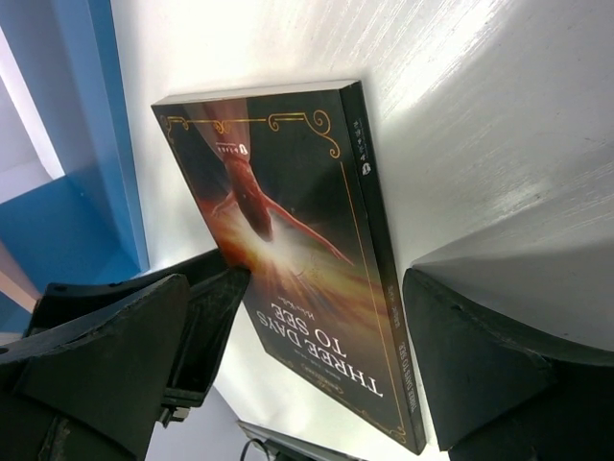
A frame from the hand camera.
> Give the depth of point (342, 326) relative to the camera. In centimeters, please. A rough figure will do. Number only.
19
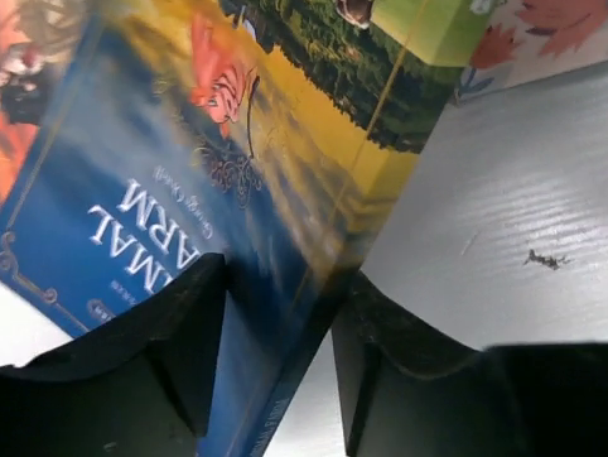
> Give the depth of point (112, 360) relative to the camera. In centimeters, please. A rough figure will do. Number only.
7
